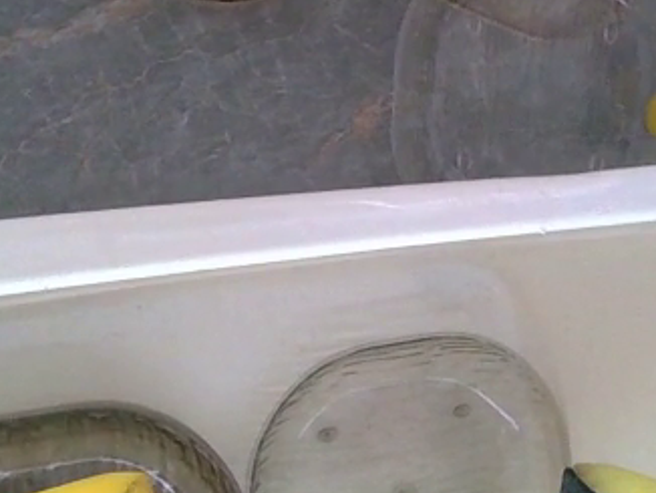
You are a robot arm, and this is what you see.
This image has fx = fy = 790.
**how far apart pixel (87, 441) and the plastic bin at (314, 236)
(1) 80 millimeters (2) 172 millimeters (3) 368 millimeters (4) 789 millimeters**
(2) 172 millimeters

**Depth-wise, which is further back, pixel (77, 157) or the plastic bin at (314, 236)?
(1) the plastic bin at (314, 236) (2) pixel (77, 157)**
(2) pixel (77, 157)

**How much distance separates the camera from pixel (75, 445)?
(1) 469 millimeters (2) 753 millimeters (3) 293 millimeters (4) 182 millimeters**
(3) 293 millimeters

**From this vantage point, how far off is pixel (451, 302)?
(1) 1283 millimeters (2) 555 millimeters (3) 844 millimeters (4) 365 millimeters**
(4) 365 millimeters

**How far into the scene is pixel (248, 333), counting from the camera?
(1) 335 millimeters (2) 176 millimeters (3) 639 millimeters (4) 92 millimeters**
(1) 335 millimeters

**What's the as-the-crow-flies distance from pixel (502, 153) to pixel (248, 333)?
(1) 34 millimeters (2) 72 millimeters (3) 150 millimeters (4) 314 millimeters**
(3) 150 millimeters

